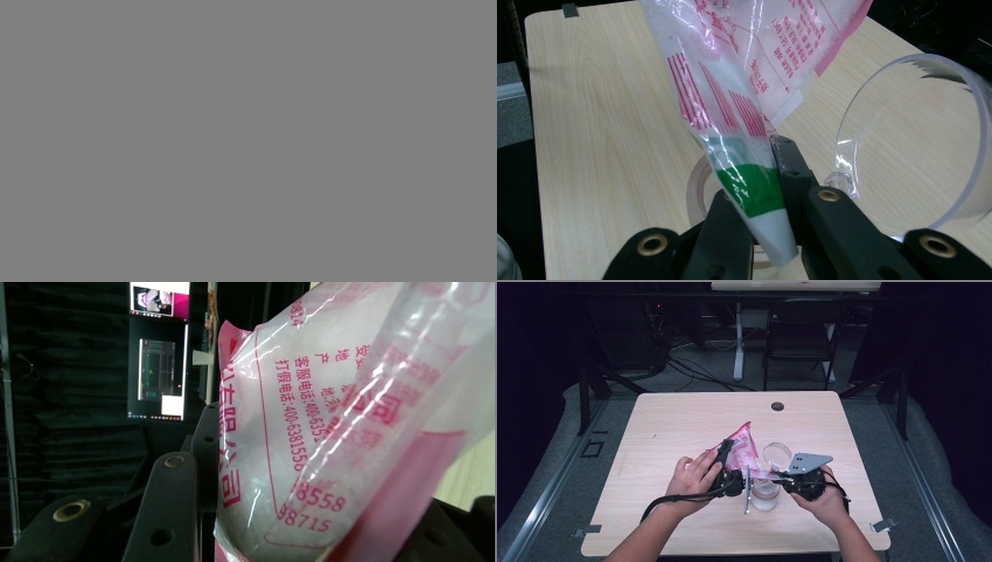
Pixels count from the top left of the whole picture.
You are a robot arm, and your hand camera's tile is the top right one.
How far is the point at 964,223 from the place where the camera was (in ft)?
0.273

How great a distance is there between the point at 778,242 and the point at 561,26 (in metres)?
0.487

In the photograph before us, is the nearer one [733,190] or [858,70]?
[733,190]

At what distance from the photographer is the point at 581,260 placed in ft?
0.659

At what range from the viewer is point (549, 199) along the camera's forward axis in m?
0.230

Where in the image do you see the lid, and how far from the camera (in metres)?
(906, 145), 0.308 metres

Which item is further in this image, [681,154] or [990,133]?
[681,154]

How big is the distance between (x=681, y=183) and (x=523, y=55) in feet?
0.810

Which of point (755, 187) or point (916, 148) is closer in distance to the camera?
point (755, 187)

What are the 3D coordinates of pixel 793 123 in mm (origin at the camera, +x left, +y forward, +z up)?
(-62, 312, 20)

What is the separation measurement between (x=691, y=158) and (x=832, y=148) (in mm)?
161

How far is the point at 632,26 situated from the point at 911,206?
465mm

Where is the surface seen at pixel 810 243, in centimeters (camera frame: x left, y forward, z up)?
(-2.0, 7.4, -3.0)

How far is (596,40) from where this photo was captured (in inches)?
15.04

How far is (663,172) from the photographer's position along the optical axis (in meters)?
0.256

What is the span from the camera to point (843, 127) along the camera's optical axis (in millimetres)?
147

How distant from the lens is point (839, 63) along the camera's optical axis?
40.3cm

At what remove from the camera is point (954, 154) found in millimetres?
304
